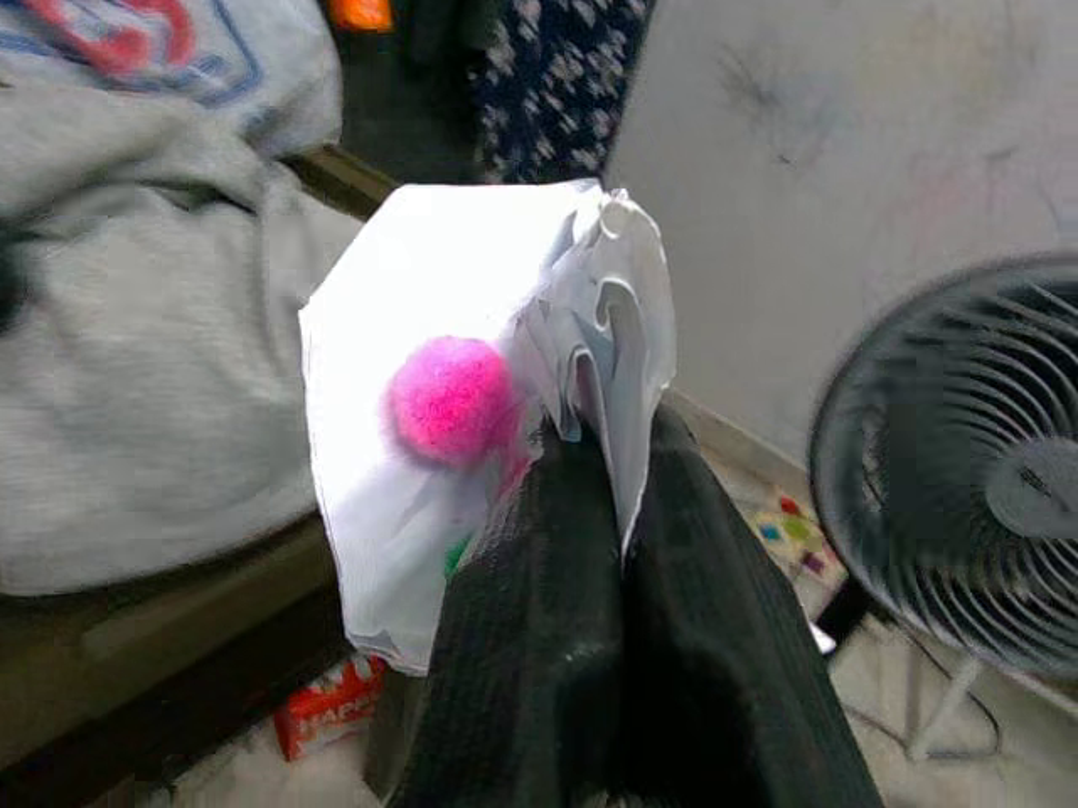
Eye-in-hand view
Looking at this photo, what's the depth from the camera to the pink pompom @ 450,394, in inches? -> 4.4 inches
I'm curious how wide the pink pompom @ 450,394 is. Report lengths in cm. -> 2.0 centimeters
